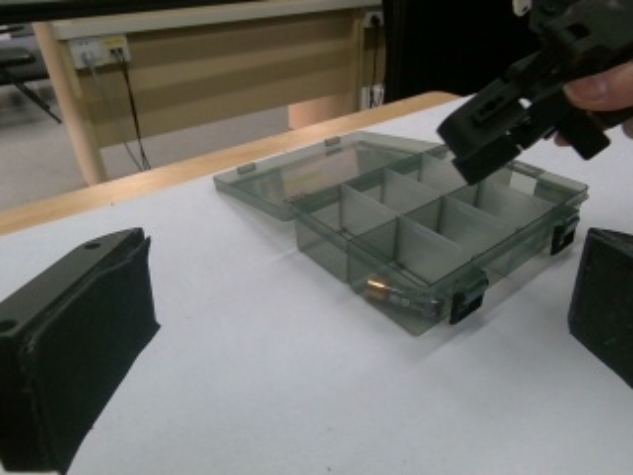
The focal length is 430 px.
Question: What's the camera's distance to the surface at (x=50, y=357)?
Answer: 6 centimetres.

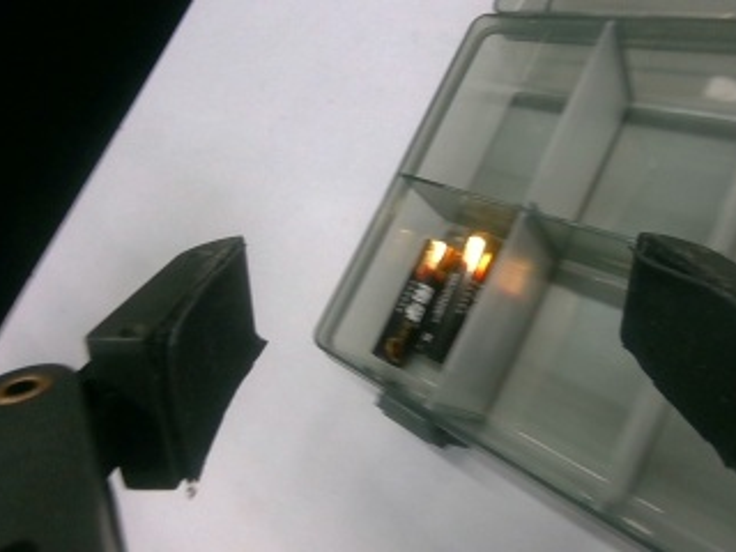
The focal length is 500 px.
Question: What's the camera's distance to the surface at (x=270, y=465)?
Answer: 21 centimetres.

